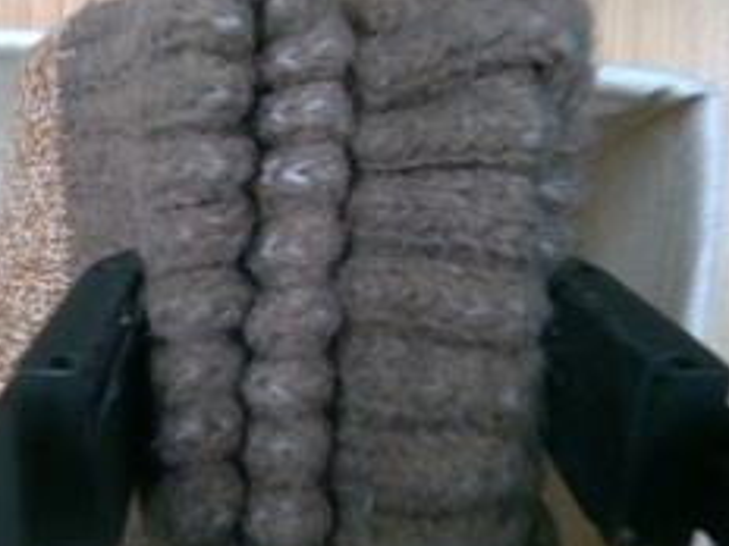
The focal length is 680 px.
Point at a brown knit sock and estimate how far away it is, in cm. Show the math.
Location: (469, 70)
Edge pixels: (343, 302), (547, 311)
Apparent size = sqrt((547 - 343)^2 + (311 - 302)^2) = 204 px
True size: about 2.4 cm
Depth = focal length * true size / apparent size = 680 * 2.4 / 204 = 8.0 cm
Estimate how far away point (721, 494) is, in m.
0.068
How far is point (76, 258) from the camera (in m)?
0.120
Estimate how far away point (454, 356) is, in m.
0.079
